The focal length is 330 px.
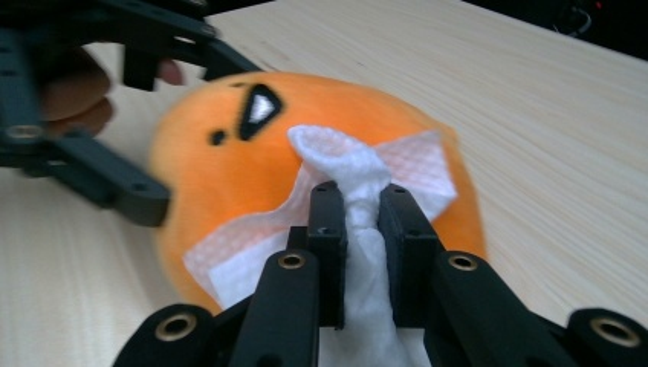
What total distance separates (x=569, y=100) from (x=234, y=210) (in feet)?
1.105

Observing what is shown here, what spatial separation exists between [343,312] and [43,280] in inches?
7.37

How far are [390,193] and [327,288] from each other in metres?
0.035

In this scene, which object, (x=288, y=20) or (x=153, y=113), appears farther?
(x=288, y=20)

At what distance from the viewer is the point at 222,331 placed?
0.062 meters

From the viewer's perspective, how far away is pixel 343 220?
81 mm

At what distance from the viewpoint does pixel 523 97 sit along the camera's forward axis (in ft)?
1.013

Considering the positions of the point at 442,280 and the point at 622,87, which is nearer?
the point at 442,280

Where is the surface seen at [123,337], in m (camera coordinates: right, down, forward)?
(-0.096, 0.074, 0.158)

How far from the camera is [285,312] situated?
55 millimetres

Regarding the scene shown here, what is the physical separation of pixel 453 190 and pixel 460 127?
17.9cm

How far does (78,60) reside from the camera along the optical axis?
15.9cm

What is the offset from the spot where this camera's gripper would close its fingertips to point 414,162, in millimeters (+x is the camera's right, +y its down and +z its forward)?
(24, -14, 7)

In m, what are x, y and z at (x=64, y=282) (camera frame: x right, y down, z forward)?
(-0.140, 0.053, 0.178)

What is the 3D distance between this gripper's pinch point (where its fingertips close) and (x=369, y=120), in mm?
36

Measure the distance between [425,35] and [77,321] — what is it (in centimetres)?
42.6

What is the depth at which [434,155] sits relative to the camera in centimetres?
11.8

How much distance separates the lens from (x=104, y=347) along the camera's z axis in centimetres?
15.5

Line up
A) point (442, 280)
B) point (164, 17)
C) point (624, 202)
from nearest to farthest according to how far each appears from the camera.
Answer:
point (442, 280) → point (164, 17) → point (624, 202)

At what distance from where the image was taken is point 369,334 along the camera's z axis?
0.077 m

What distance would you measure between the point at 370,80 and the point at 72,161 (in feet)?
0.895

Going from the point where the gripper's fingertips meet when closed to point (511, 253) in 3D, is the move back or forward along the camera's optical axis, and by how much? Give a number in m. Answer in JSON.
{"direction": "forward", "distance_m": 0.079}

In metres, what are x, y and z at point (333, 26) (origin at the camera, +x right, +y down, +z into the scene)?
(0.013, -0.200, 0.423)

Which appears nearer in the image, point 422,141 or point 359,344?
point 359,344

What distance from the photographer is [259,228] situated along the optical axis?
107mm

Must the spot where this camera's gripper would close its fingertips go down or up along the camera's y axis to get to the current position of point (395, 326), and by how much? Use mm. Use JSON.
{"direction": "down", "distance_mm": 28}

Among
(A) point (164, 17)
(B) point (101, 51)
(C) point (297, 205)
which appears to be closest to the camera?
(C) point (297, 205)
